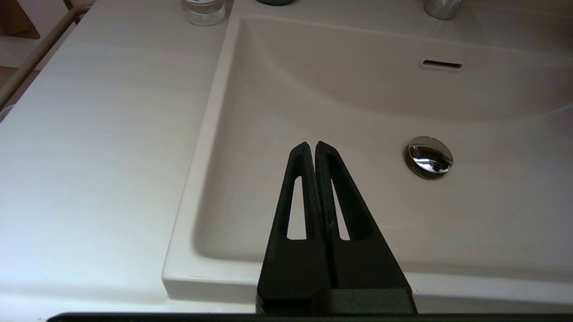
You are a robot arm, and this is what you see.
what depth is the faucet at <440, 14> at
Depth: 42.3 cm.
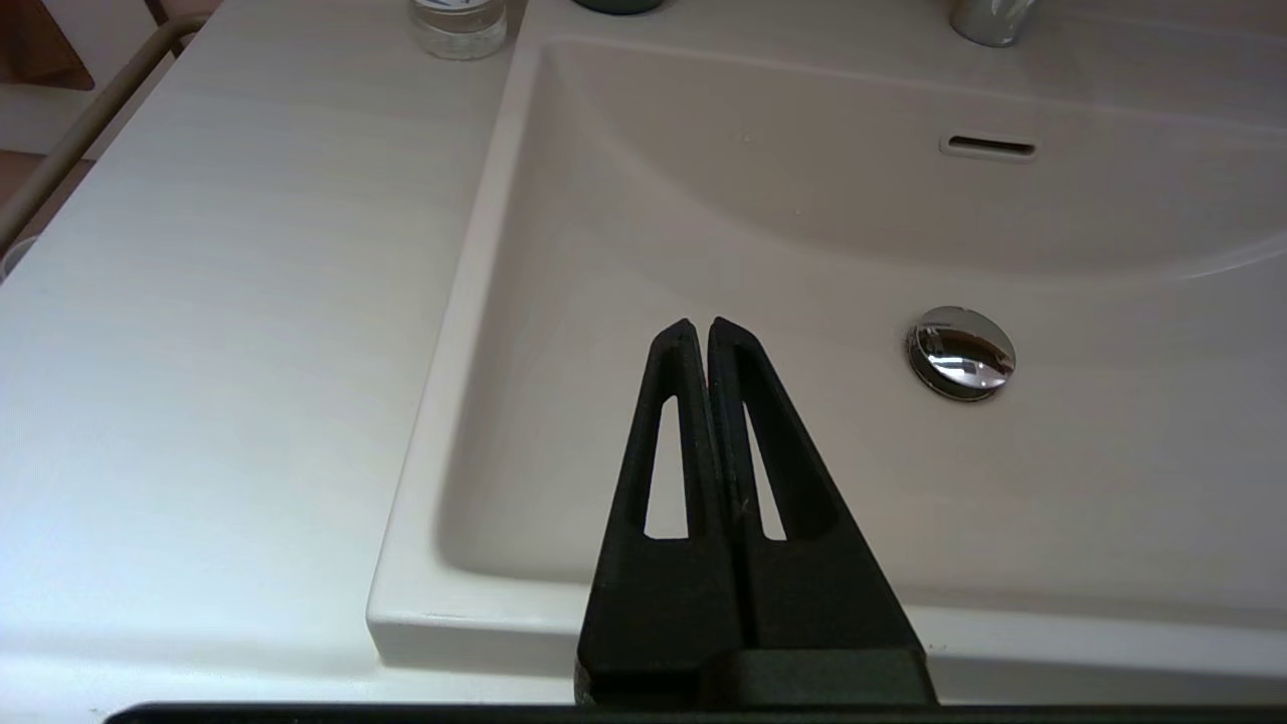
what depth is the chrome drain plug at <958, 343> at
Depth: 43.6 cm.
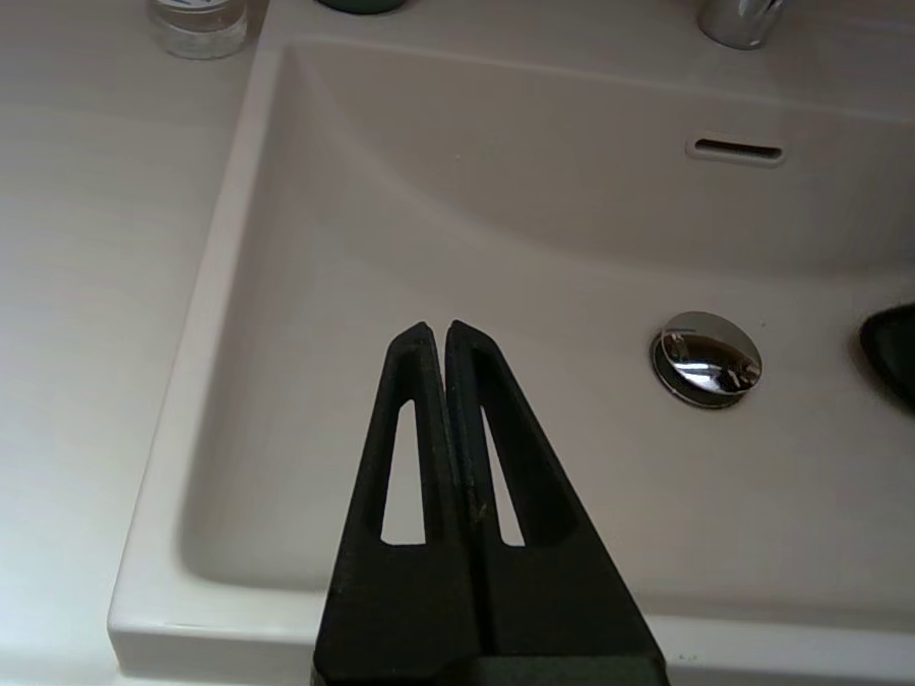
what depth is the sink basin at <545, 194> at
Depth: 44.5 cm.
